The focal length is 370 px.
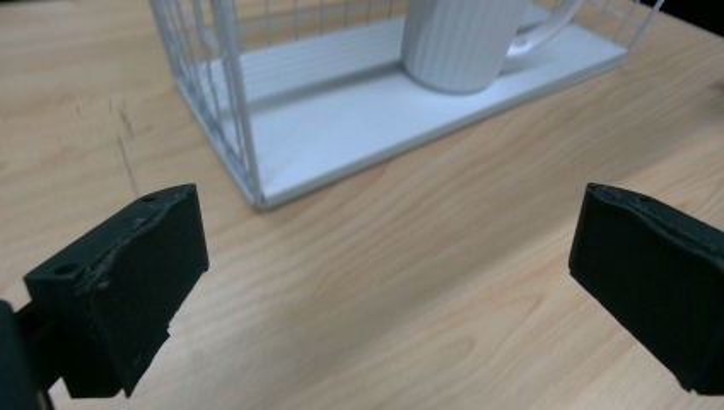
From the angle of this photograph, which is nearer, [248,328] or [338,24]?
[248,328]

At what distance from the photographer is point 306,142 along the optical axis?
0.804ft

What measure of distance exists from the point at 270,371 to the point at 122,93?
0.248 meters

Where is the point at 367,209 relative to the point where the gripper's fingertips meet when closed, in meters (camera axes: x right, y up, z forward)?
(-0.006, -0.001, 0.122)

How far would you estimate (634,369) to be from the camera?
18.2 centimetres

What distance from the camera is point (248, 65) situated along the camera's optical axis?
29.7 centimetres

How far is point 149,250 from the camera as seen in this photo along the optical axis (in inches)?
2.72

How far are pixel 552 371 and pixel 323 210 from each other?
0.148 metres

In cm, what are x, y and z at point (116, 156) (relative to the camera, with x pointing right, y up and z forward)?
(-16.2, 3.2, 24.3)

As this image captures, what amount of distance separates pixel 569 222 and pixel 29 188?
334 mm

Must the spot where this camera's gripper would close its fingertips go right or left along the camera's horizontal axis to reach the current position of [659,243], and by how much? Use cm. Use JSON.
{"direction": "right", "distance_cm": 4.5}

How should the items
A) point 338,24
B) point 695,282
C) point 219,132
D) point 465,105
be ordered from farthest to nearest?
point 338,24
point 465,105
point 219,132
point 695,282

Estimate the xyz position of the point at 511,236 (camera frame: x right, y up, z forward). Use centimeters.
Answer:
(9.2, -1.9, 22.9)

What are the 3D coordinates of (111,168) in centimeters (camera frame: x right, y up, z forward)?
(-16.0, 2.4, 23.5)

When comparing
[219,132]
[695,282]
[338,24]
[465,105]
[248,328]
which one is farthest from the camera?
[338,24]

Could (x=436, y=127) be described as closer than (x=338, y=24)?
Yes

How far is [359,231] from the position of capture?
221 millimetres

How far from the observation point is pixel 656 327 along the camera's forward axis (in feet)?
0.231

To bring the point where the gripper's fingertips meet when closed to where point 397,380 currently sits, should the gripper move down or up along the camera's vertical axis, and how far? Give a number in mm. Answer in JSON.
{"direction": "down", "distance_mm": 79}

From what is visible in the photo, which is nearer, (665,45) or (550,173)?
(550,173)

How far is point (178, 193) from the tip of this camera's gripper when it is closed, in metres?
0.059

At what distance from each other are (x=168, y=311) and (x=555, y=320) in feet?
0.623

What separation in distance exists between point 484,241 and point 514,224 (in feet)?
0.092

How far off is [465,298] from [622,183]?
6.65 inches

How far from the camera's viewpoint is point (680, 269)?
6.5 cm

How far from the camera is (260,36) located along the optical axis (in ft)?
1.181

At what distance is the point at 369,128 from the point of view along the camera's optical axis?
258mm
